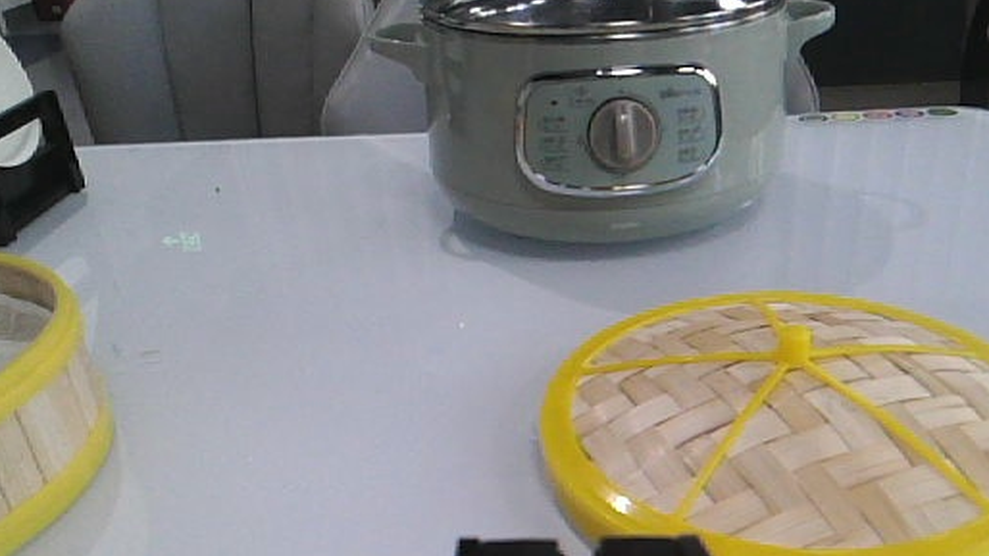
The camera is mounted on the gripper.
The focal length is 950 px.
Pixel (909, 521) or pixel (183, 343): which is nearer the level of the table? pixel (183, 343)
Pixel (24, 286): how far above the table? 6 centimeters
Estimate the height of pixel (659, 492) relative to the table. 2 centimeters
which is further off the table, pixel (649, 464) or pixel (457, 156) pixel (457, 156)
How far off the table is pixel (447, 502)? 0 centimeters
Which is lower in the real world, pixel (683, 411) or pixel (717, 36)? pixel (683, 411)
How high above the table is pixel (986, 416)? 3 centimeters
